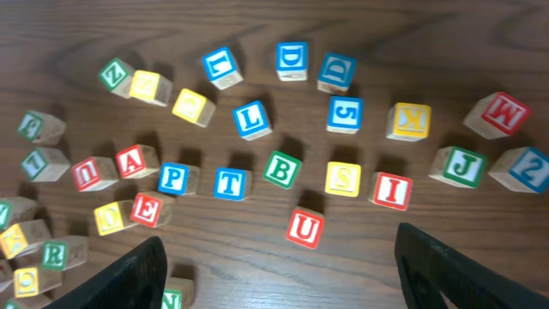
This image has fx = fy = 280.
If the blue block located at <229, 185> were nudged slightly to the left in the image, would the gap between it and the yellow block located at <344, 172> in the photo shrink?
no
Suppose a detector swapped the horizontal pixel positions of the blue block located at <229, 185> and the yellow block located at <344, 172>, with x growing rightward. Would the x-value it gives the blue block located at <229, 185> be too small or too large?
too large
